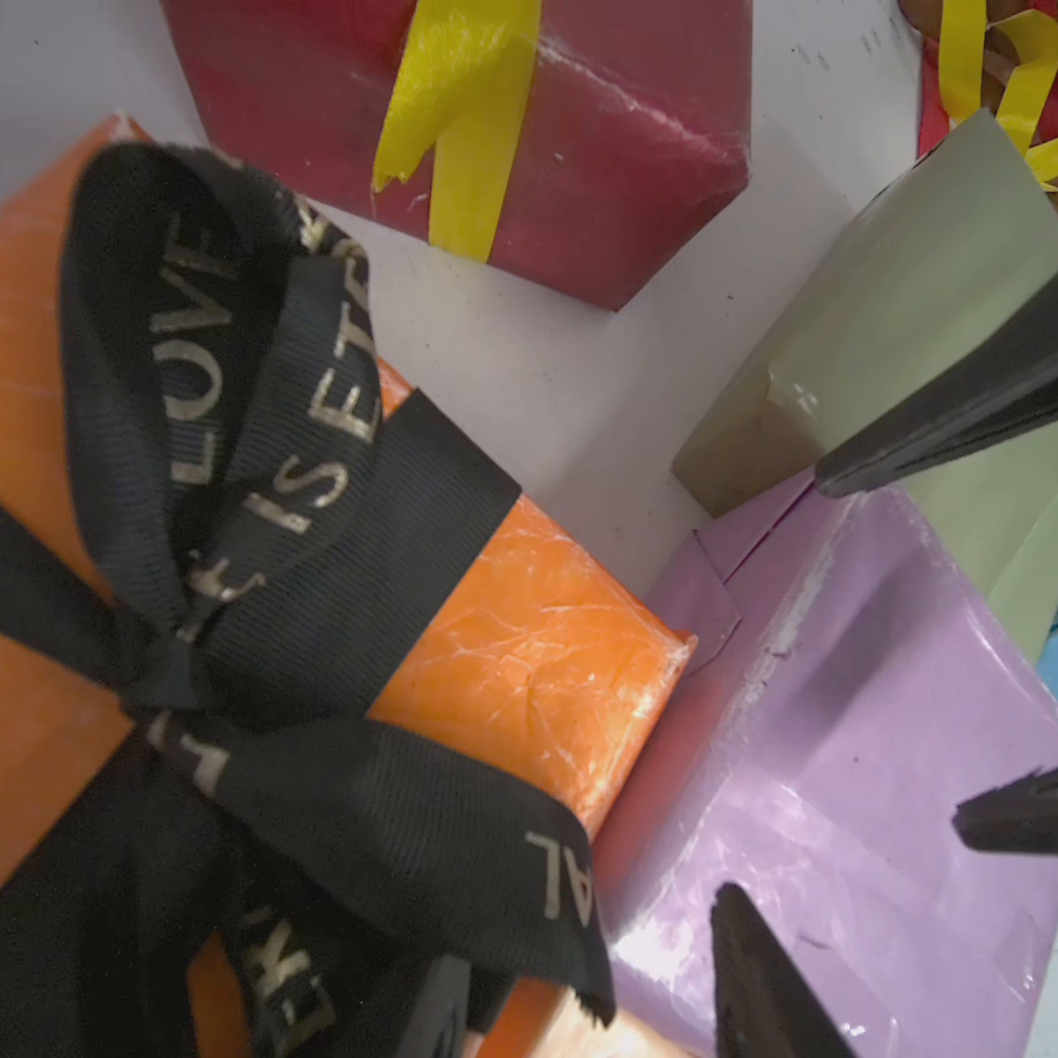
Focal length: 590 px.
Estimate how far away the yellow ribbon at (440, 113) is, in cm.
13.8
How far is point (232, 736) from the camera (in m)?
0.085
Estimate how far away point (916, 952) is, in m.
0.148
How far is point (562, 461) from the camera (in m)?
0.211
